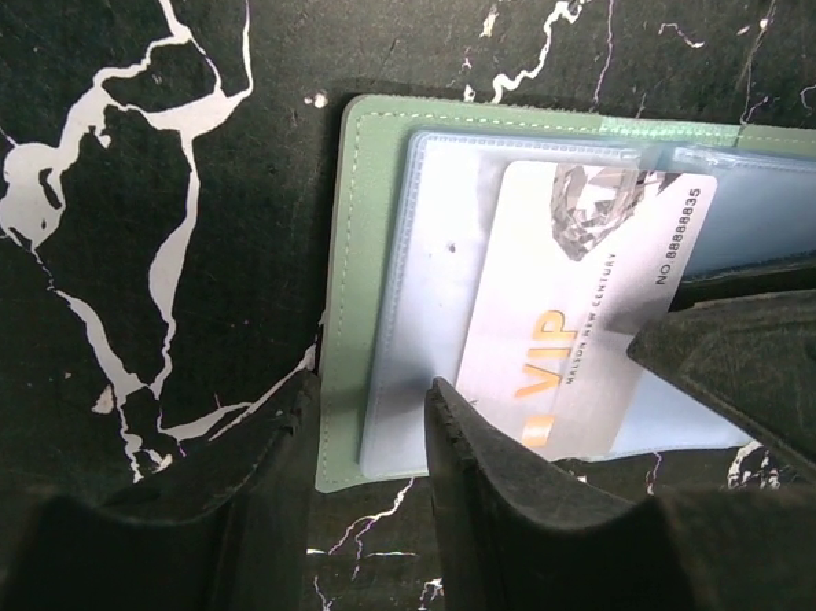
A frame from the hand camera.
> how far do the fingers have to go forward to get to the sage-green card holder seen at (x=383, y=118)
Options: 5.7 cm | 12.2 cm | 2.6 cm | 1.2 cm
2.6 cm
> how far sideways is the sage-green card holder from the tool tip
right: 0.3 cm
